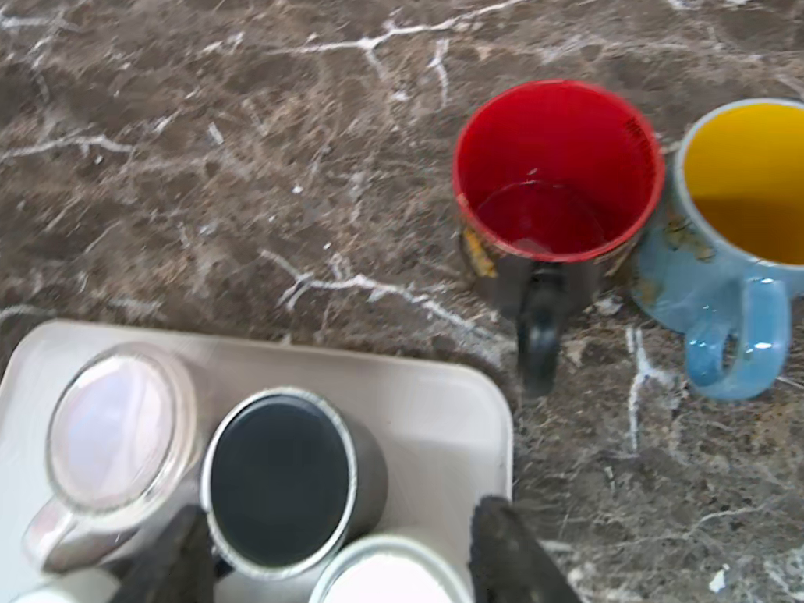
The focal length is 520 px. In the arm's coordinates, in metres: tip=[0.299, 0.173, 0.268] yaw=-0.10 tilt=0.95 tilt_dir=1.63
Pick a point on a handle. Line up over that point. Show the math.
Handle: at (543, 303)
Where the gripper would land: (433, 514)
Error right in the image ~ 0.068 m
Error up in the image ~ 0.086 m
Image right, in the arm's axes = (cos(yaw), sin(yaw)) = (cos(-0.10), sin(-0.10)) = (0.995, -0.100)
Image up, in the arm's axes = (-sin(yaw), cos(yaw)) = (0.100, 0.995)
Move = error right * image right + error up * image up = 0.068 * (0.995, -0.100) + 0.086 * (0.100, 0.995) = (0.076, 0.079) m
Goal = tip + move = (0.299, 0.173) + (0.076, 0.079) = (0.375, 0.252) m
Distance to move = sqrt(0.076**2 + 0.079**2) = 0.110 m
Lined up before the move (within 0.02 m)? 0.110 >= 0.02, so no
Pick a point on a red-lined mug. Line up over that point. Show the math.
Red-lined mug: at (559, 167)
Where the gripper would land: (433, 514)
Error right in the image ~ 0.102 m
Error up in the image ~ 0.189 m
Image right, in the arm's axes = (cos(yaw), sin(yaw)) = (cos(-0.10), sin(-0.10)) = (0.995, -0.100)
Image up, in the arm's axes = (-sin(yaw), cos(yaw)) = (0.100, 0.995)
Move = error right * image right + error up * image up = 0.102 * (0.995, -0.100) + 0.189 * (0.100, 0.995) = (0.120, 0.178) m
Goal = tip + move = (0.299, 0.173) + (0.120, 0.178) = (0.419, 0.351) m
Distance to move = sqrt(0.120**2 + 0.178**2) = 0.215 m
Lined up before the move (within 0.02 m)? 0.215 >= 0.02, so no
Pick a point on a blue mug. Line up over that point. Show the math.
Blue mug: at (773, 212)
Where the gripper would land: (433, 514)
Error right in the image ~ 0.202 m
Error up in the image ~ 0.138 m
Image right, in the arm's axes = (cos(yaw), sin(yaw)) = (cos(-0.10), sin(-0.10)) = (0.995, -0.100)
Image up, in the arm's axes = (-sin(yaw), cos(yaw)) = (0.100, 0.995)
Move = error right * image right + error up * image up = 0.202 * (0.995, -0.100) + 0.138 * (0.100, 0.995) = (0.215, 0.117) m
Goal = tip + move = (0.299, 0.173) + (0.215, 0.117) = (0.514, 0.290) m
Distance to move = sqrt(0.215**2 + 0.117**2) = 0.245 m
Lined up before the move (within 0.02 m)? 0.245 >= 0.02, so no
